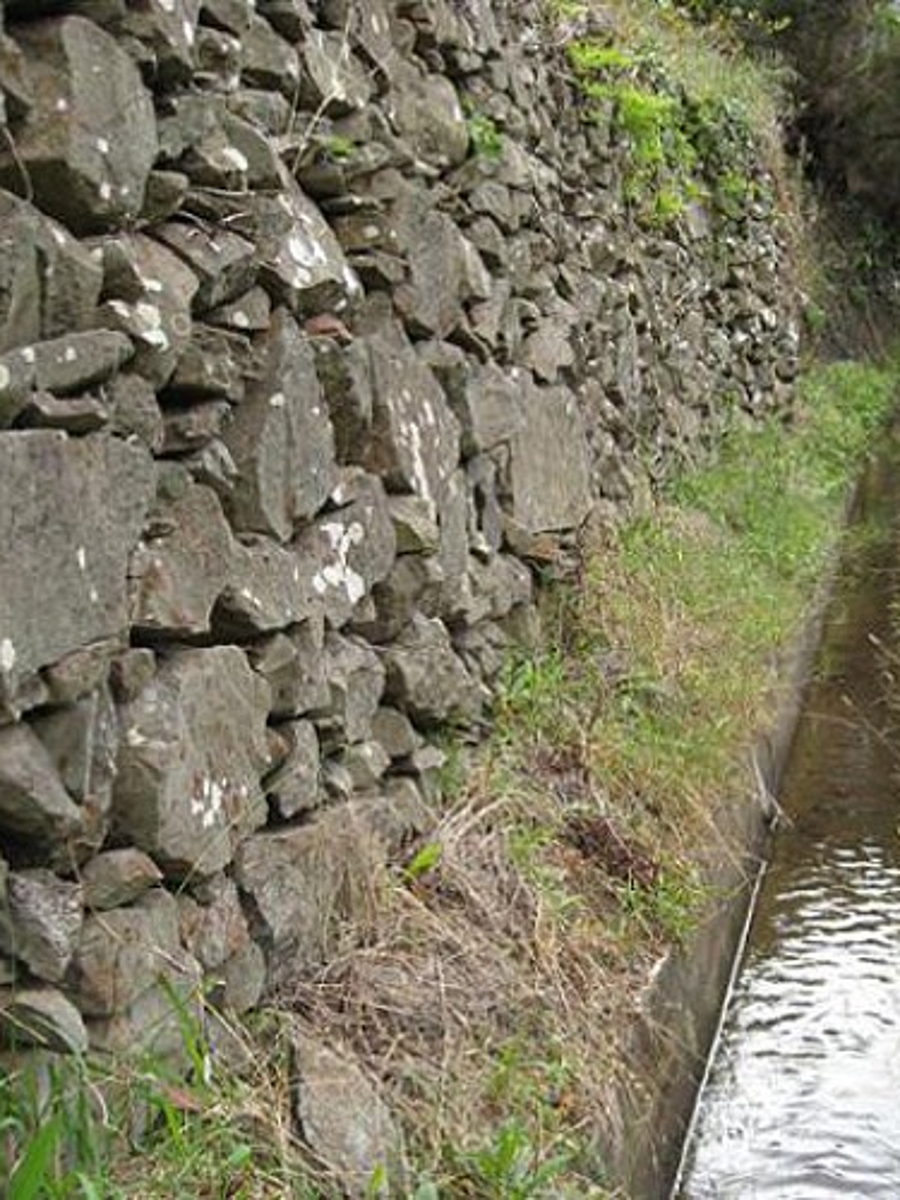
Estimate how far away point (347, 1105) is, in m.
3.207
